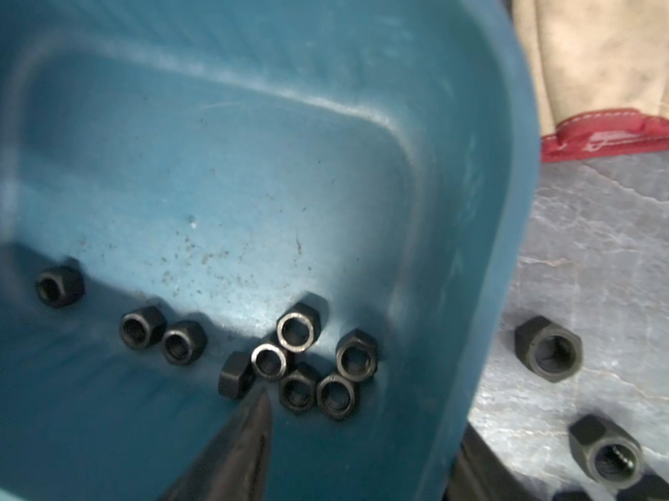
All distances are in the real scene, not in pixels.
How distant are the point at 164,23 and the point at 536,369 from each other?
203 mm

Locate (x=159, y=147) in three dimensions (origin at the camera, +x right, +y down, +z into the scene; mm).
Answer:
(-83, -46, 135)

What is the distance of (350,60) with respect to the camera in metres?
0.10

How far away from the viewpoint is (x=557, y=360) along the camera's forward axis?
0.11 m

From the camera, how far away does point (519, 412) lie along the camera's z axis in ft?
0.41

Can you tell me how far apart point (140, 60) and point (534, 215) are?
7.43 inches

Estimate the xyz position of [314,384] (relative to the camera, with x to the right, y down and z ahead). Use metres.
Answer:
(-0.009, 0.055, 0.126)

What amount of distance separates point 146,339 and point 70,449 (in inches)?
1.62

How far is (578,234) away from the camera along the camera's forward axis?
11.3 centimetres

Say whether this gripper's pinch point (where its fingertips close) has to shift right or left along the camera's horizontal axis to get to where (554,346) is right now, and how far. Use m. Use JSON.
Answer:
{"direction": "right", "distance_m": 0.089}

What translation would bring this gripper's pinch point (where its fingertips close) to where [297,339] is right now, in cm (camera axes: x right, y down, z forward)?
(-1.9, -1.3, 2.9)

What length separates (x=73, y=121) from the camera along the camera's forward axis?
142 millimetres

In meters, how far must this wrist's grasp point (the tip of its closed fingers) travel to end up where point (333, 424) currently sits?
0.04

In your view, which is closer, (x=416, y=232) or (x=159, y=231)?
(x=416, y=232)

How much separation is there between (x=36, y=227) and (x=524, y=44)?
243 mm

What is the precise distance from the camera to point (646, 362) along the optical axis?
11.3 centimetres

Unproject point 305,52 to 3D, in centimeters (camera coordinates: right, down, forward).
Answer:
(-1.1, -6.9, 10.4)

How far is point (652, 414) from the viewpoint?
0.376 ft

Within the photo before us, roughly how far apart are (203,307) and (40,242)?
0.10 meters

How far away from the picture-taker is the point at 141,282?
0.468ft

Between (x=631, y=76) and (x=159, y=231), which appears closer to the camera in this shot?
(x=631, y=76)

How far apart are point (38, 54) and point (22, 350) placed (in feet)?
0.45

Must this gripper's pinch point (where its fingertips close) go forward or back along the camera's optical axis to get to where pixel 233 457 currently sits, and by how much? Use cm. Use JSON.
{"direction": "back", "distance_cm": 2.8}

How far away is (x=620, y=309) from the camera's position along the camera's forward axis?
0.371 feet
